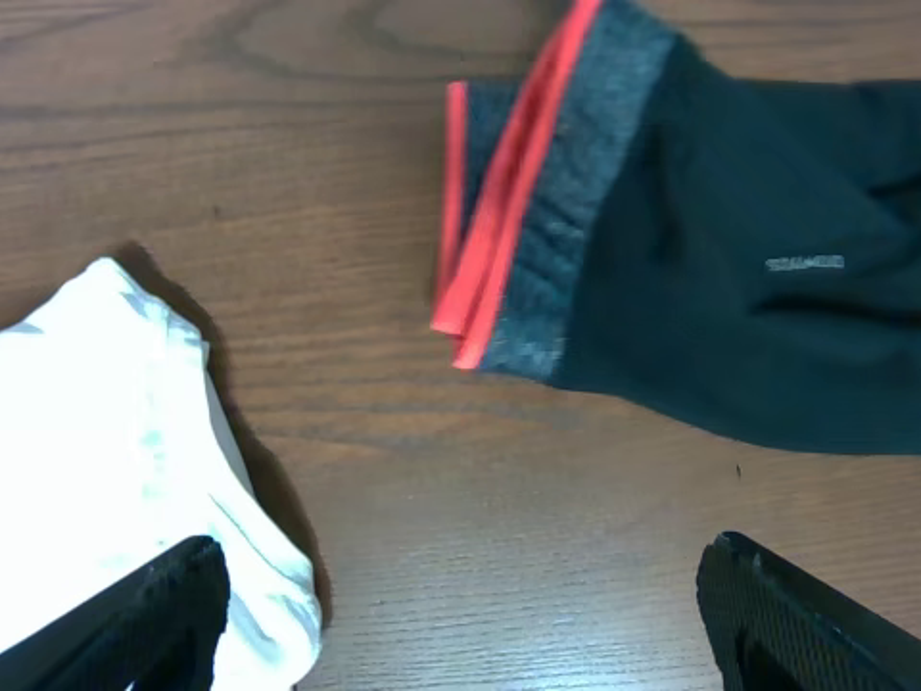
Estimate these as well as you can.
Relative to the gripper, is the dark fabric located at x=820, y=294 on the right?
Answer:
Yes
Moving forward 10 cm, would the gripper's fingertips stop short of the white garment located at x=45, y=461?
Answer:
Yes
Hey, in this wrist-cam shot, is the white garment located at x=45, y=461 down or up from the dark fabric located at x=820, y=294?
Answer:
Down
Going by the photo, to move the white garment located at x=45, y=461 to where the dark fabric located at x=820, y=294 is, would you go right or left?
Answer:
Right
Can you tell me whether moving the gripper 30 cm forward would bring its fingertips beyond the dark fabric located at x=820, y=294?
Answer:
Yes
